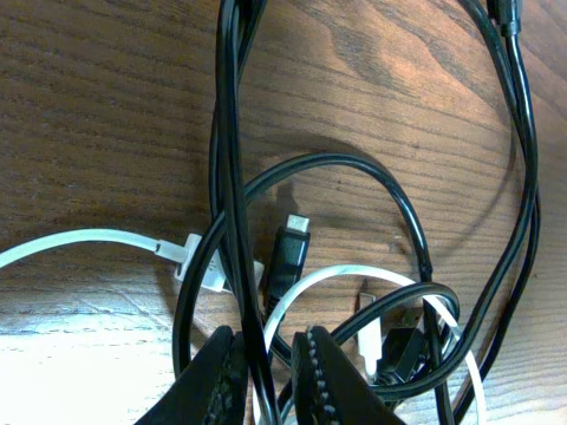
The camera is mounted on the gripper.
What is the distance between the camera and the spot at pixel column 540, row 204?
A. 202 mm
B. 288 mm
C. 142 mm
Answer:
A
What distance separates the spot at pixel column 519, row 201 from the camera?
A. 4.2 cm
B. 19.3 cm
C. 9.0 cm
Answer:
B
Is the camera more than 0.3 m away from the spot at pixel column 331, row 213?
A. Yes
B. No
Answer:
B
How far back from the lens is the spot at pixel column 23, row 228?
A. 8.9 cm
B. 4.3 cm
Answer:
A
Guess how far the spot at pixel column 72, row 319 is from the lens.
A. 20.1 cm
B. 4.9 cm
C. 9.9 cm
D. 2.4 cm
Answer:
C
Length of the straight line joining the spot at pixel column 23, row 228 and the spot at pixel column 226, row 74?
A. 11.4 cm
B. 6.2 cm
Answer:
B
